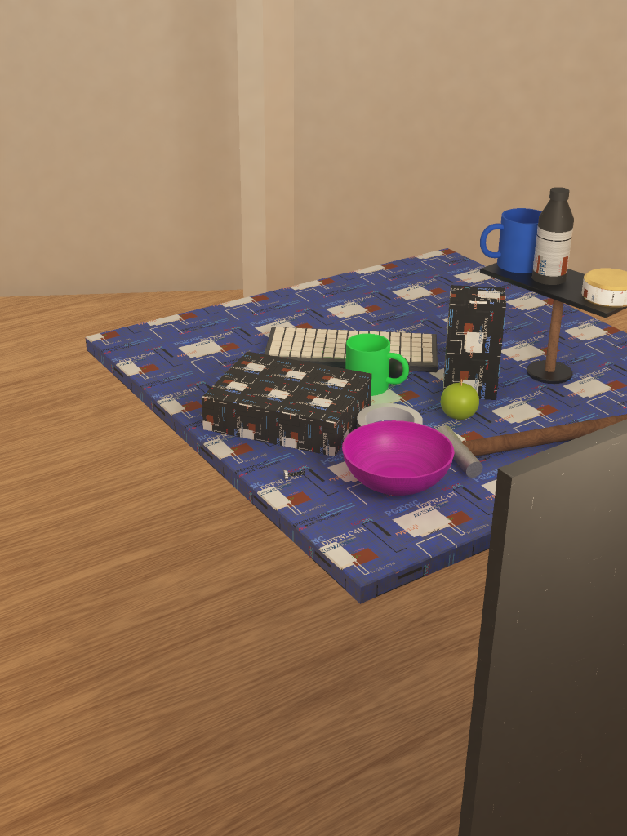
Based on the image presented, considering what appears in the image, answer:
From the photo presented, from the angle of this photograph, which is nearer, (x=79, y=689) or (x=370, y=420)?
(x=370, y=420)

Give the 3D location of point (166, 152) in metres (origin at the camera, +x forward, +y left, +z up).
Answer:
(3.743, 0.505, 0.910)

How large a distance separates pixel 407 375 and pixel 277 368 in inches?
8.46

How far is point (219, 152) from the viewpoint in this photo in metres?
3.761

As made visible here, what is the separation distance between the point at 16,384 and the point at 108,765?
5.256ft

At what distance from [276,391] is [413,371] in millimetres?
301

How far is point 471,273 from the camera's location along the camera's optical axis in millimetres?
2266

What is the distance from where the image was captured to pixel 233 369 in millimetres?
1748

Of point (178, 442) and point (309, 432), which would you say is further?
point (178, 442)

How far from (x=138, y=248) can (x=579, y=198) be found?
1.605 metres

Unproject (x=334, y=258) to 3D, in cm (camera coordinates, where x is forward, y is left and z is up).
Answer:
(399.5, -7.6, 58.3)

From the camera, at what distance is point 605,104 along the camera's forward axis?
150.07 inches

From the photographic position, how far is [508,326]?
204.3 cm

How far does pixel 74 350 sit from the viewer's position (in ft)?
11.692

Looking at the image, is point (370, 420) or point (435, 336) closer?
point (370, 420)

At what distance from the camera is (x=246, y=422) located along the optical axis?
5.450ft

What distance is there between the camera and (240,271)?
398.4cm

